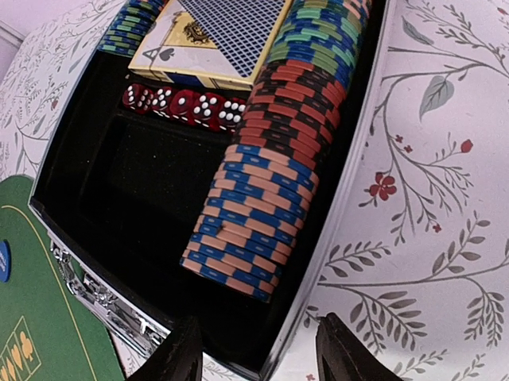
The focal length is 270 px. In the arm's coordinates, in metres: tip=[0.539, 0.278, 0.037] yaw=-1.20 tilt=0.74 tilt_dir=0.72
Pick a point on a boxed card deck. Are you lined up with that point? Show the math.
Boxed card deck: pixel (215, 39)
Spot straight below the gripper: (260, 326)
Offset right in the picture ≈ -0.020 m
Offset up in the picture ≈ 0.139 m
Picture right, in the arm's axes = (cos(yaw), sin(yaw)) = (cos(-1.20), sin(-1.20)) = (0.362, -0.932)
Picture up, in the arm's axes = (-sin(yaw), cos(yaw)) = (0.932, 0.362)
Move = offset right × picture right + offset up × picture up = -0.020 × (0.362, -0.932) + 0.139 × (0.932, 0.362) = (0.122, 0.069) m
Target = tip + move = (0.539, 0.278) + (0.122, 0.069) = (0.661, 0.347) m
Distance to move = √(0.122² + 0.069²) = 0.140 m
Lined up (within 0.02 m)? 0.140 ≥ 0.02, so no
